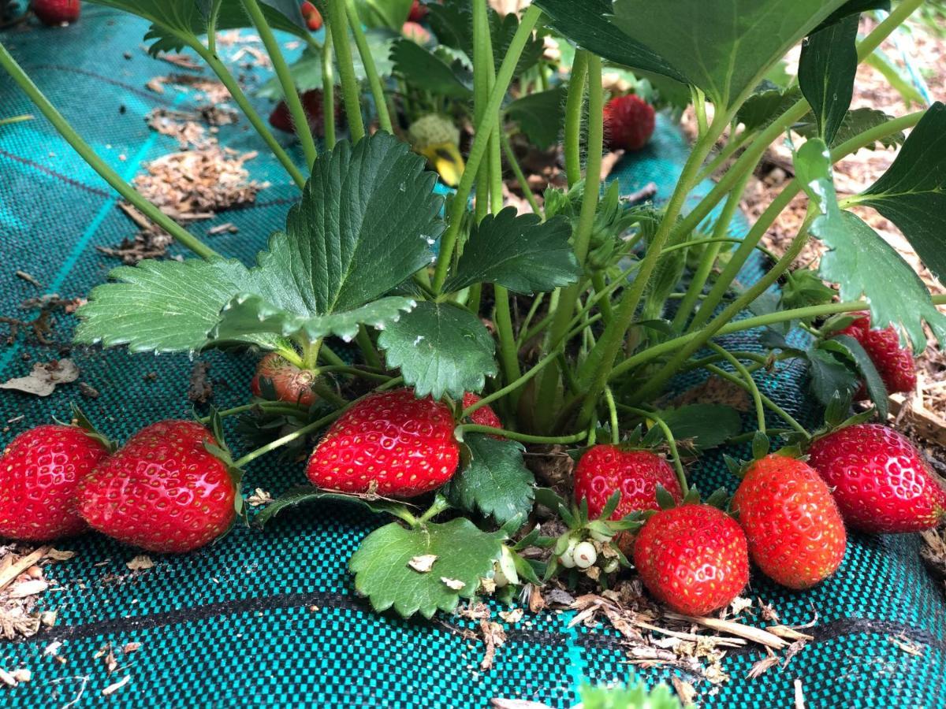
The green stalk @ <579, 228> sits 36.9 centimetres from the camera.
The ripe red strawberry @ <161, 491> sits 34.6 centimetres from the camera.
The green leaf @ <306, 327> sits 29.7 centimetres from the camera.
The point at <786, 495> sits 35.4 centimetres from the camera.
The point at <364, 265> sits 34.8 centimetres from the camera.
